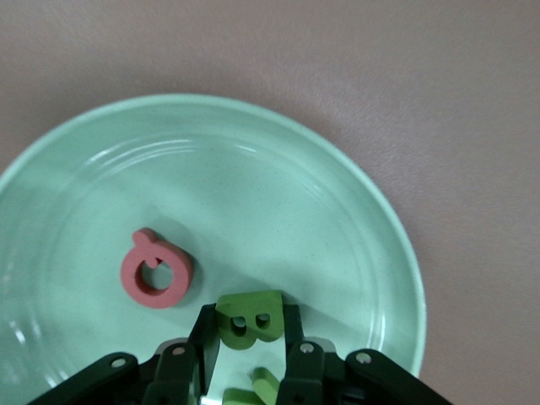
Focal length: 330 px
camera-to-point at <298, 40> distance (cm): 13.7
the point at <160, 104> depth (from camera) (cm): 12.4
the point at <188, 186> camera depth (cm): 14.7
